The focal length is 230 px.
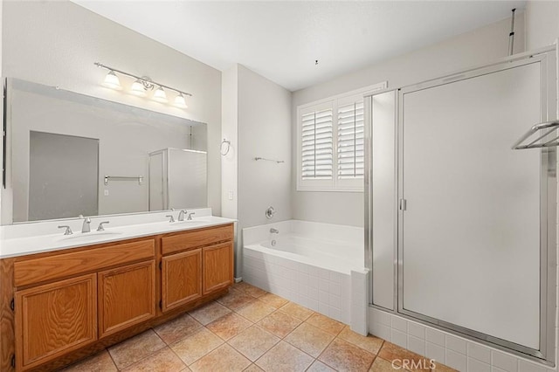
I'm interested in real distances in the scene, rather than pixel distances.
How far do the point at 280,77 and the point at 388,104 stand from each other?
186 cm

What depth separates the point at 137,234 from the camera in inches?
72.1

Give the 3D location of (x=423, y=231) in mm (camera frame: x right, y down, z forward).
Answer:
(1084, 346, 1721)

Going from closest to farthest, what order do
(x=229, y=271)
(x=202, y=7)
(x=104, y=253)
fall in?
(x=104, y=253) < (x=202, y=7) < (x=229, y=271)

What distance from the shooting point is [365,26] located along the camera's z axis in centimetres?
221

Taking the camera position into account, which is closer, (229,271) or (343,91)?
(229,271)

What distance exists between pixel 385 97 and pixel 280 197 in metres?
2.09

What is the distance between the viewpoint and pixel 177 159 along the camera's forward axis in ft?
8.75

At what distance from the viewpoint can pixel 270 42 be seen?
247 centimetres

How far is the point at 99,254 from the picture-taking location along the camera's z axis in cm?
162

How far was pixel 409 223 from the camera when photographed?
1.78 m

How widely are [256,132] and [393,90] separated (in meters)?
1.80

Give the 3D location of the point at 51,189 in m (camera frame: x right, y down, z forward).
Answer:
(-1.82, 0.02, 1.83)

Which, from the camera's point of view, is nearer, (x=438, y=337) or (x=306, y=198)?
(x=438, y=337)

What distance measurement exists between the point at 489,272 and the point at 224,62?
3.27m

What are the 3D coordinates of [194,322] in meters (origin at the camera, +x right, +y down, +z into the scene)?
(-0.78, 1.25, 2.08)

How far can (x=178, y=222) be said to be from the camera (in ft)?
8.16

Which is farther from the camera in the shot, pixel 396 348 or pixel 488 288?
pixel 396 348

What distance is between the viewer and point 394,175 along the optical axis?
1851mm

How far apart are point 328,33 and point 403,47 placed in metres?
0.93

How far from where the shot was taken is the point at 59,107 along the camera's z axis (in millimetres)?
1875

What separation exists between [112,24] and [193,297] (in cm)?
270

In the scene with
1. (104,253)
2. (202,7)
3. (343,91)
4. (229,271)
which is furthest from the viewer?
(343,91)
